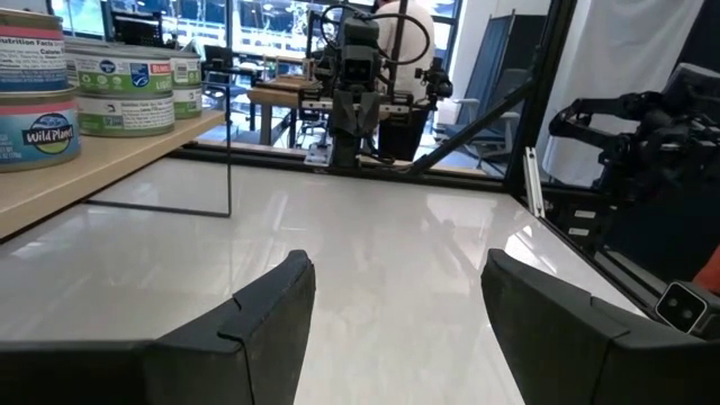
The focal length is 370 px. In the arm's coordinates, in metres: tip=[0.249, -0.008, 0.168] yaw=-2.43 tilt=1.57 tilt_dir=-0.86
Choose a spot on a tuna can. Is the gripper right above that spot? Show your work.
Tuna can: pixel (38, 113)
Spot straight below the gripper: below the image
Offset right in the image ≈ -0.306 m
Offset up in the image ≈ 0.240 m
Image right, in the arm's axes = (cos(yaw), sin(yaw)) = (cos(-2.43), sin(-2.43)) = (-0.757, -0.653)
Image up, in the arm's axes = (-sin(yaw), cos(yaw)) = (0.653, -0.757)
Move = offset right × image right + offset up × image up = -0.306 × (-0.757, -0.653) + 0.240 × (0.653, -0.757) = (0.388, 0.018) m
New position = tip + move = (0.249, -0.008) + (0.388, 0.018) = (0.637, 0.010) m
Length of the move = √(0.388² + 0.018²) = 0.388 m
Lined up (within 0.02 m)? 0.388 ≥ 0.02, so no
